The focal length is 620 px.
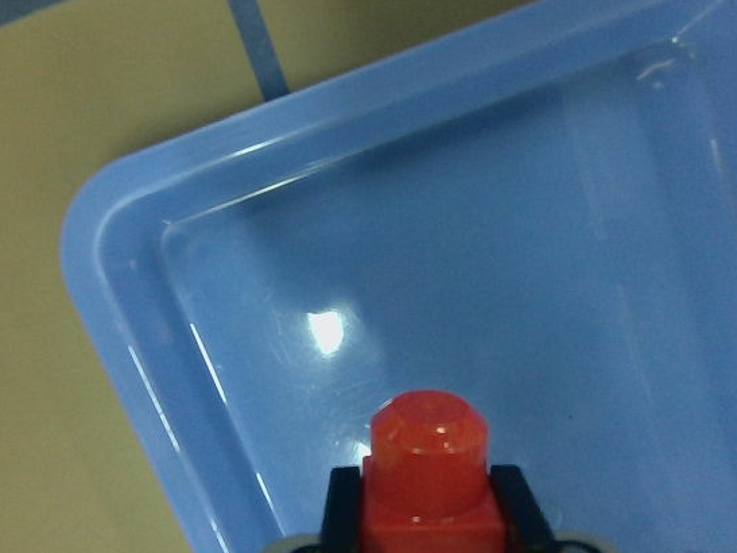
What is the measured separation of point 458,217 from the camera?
0.774 feet

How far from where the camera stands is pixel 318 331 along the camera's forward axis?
0.798 feet

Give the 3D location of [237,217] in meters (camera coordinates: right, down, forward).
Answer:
(-0.049, -0.022, 0.234)

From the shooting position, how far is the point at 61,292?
0.782ft

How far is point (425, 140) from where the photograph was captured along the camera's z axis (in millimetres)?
230

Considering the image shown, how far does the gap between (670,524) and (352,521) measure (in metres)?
0.194

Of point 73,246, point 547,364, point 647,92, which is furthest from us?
point 547,364

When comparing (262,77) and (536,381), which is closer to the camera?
(262,77)

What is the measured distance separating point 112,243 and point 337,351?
0.091 metres

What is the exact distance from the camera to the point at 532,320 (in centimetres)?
24.4

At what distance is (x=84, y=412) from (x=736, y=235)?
0.866 feet

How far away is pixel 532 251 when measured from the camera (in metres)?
0.239

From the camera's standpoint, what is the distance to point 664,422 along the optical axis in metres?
0.253

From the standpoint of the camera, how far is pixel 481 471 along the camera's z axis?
5.48 inches

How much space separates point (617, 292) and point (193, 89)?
177mm

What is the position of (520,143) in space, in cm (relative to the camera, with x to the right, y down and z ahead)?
(5.7, -4.9, 23.1)

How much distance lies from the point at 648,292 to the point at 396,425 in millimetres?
149

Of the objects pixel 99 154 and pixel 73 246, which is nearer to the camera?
pixel 73 246

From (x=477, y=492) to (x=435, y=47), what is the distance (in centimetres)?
13.2

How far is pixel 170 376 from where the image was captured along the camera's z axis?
22.7 centimetres

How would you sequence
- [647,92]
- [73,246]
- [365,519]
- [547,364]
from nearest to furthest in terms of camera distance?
[365,519] < [73,246] < [647,92] < [547,364]

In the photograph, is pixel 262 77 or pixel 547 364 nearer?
pixel 262 77

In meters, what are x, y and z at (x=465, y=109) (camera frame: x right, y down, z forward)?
(0.035, -0.060, 0.226)
